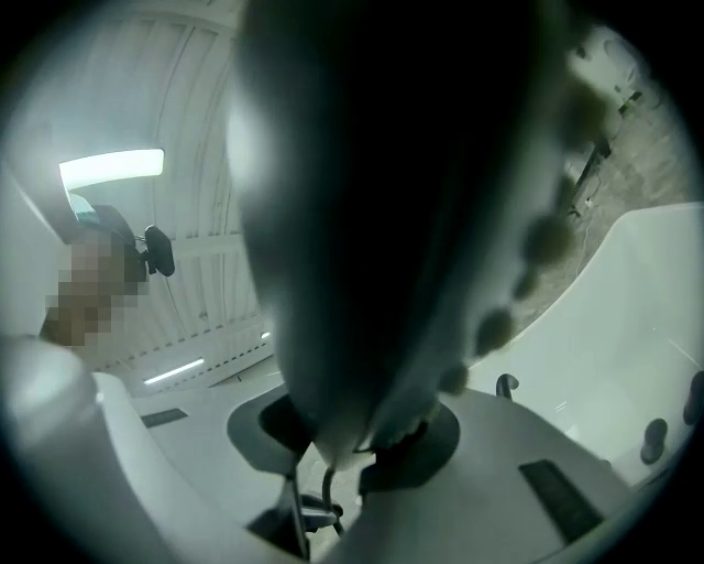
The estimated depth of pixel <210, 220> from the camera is one hundred twenty-nine centimetres.
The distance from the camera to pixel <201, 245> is one hundred twenty-nine centimetres.
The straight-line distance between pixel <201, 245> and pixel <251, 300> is one hundred forty-eight centimetres.
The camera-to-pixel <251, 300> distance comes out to two hundred sixty centimetres.
